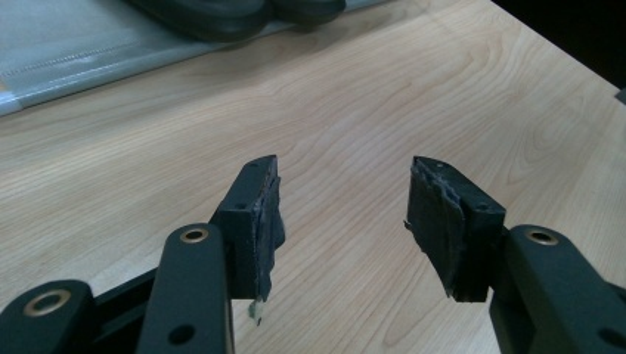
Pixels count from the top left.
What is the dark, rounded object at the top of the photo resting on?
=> A grey sheet or mat.
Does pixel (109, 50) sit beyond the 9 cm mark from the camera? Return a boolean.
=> True
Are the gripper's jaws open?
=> Yes, they are apart.
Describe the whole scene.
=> A black two-fingered gripper with worn, rough pads reaches in from the bottom of the photo, with its jaws open over a light wood-grain surface. At the top left, a grey sheet or mat lies on the surface with a dark, rounded object on it. The top right corner is dark.
